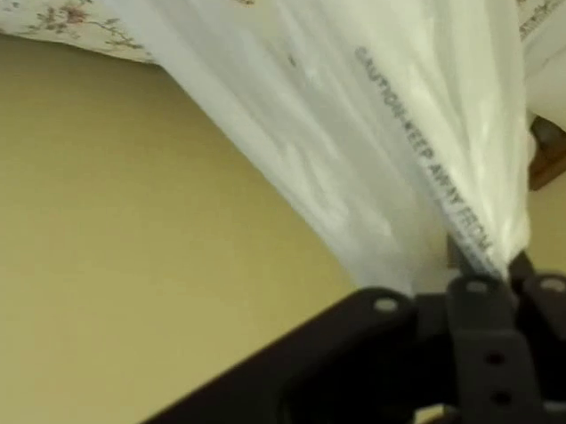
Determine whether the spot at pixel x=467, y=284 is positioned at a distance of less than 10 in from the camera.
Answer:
Yep.
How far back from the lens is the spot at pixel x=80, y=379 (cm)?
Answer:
About 88.2 cm.
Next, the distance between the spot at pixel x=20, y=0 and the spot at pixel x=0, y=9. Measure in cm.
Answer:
About 2.8 cm.
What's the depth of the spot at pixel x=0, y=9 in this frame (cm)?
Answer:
About 88.4 cm.
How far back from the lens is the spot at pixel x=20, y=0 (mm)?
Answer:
About 881 mm.
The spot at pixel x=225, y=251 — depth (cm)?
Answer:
About 108.5 cm.
